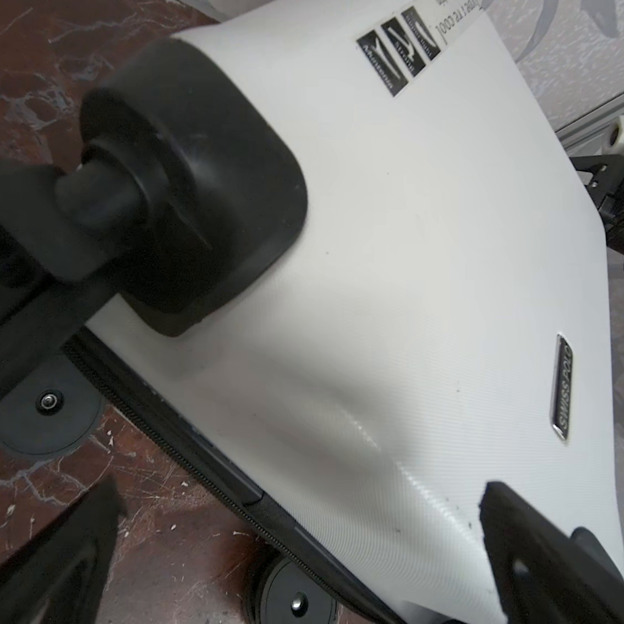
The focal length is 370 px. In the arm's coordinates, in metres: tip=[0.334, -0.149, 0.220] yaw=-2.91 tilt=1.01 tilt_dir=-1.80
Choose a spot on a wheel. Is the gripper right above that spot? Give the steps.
Wheel: pixel (284, 595)
Where the gripper would land: (296, 507)
Offset right in the image ≈ 0.127 m (measured in the arm's xy plane; from this camera angle, the point appears left of the landing spot)
Offset up in the image ≈ -0.079 m
Image right, in the arm's axes = (cos(yaw), sin(yaw)) = (cos(-2.91), sin(-2.91)) = (-0.973, -0.230)
Image up, in the arm's axes = (-sin(yaw), cos(yaw)) = (0.230, -0.973)
Move = offset right × image right + offset up × image up = 0.127 × (-0.973, -0.230) + (-0.079) × (0.230, -0.973) = (-0.142, 0.048) m
Goal = tip + move = (0.334, -0.149) + (-0.142, 0.048) = (0.192, -0.101) m
Length of the move = √((-0.142)² + 0.048²) = 0.150 m
Lined up (within 0.02 m)? 0.150 ≥ 0.02, so no
